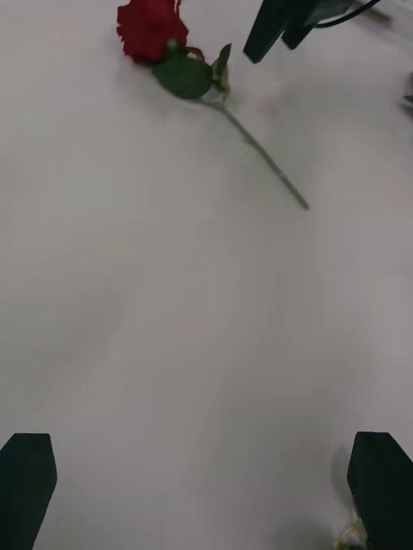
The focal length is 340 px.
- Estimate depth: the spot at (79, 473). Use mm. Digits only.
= 250
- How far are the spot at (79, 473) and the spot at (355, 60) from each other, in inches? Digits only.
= 25.7
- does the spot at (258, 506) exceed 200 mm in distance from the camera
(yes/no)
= Yes.
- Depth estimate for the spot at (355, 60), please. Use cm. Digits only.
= 52.6
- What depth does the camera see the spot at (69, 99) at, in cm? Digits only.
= 37.0
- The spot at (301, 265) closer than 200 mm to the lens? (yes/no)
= No.
